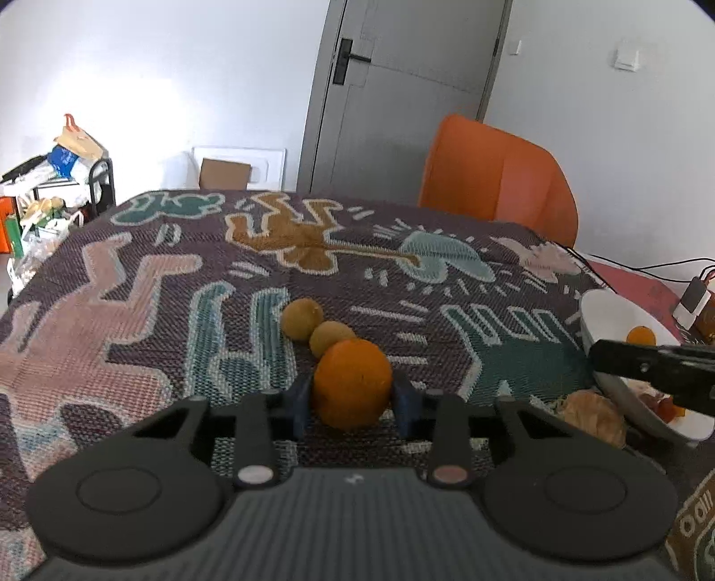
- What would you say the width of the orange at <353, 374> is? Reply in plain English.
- Around 1.2 inches, I'd say.
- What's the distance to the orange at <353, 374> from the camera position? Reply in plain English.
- Roughly 4.9 inches.
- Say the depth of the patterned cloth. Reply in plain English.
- The patterned cloth sits about 8.2 inches away.
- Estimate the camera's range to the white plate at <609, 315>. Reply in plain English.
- Around 11.2 inches.
